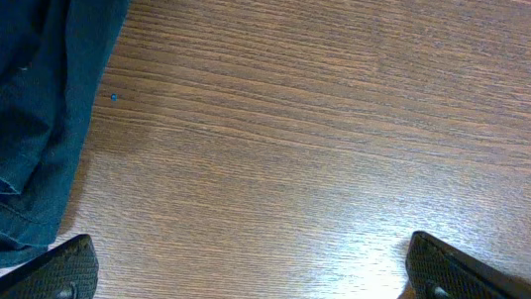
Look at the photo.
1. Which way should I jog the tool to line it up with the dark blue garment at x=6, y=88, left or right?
left
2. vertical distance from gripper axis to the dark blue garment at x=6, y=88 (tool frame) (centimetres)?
up 3.1
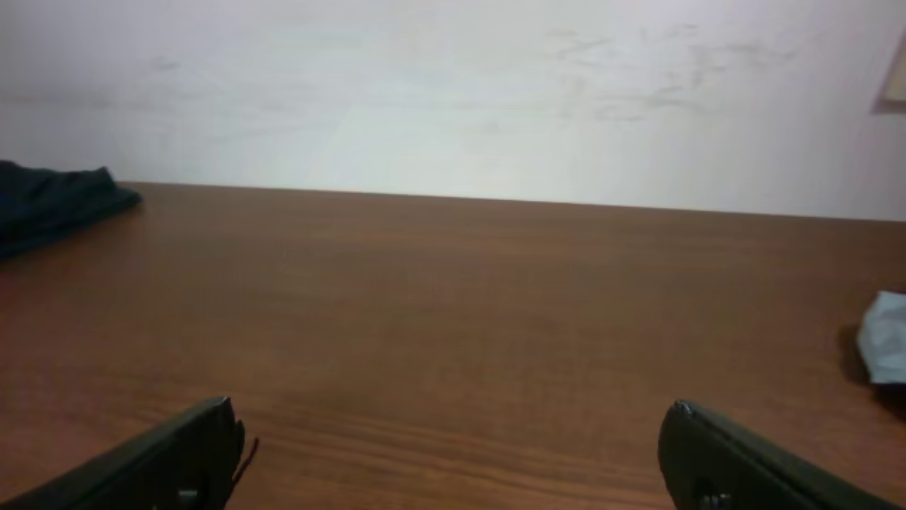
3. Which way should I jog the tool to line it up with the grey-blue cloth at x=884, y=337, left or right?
right
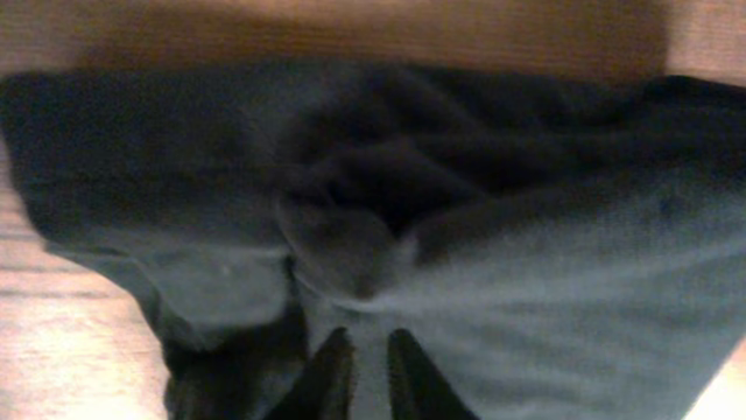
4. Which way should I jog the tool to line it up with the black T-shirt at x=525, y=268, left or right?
right
